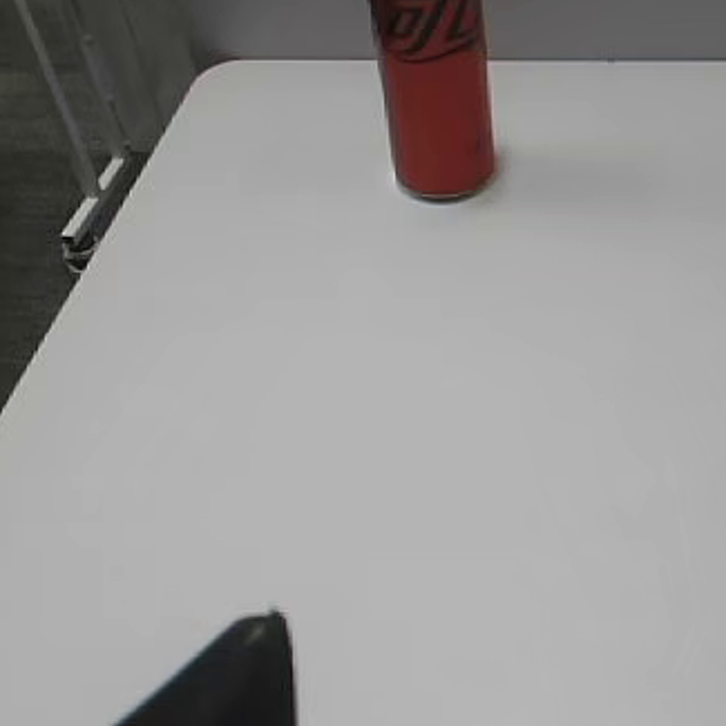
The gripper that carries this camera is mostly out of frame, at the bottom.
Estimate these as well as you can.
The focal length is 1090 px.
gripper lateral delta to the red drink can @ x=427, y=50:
5 centimetres left
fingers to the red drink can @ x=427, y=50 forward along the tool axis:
43 centimetres
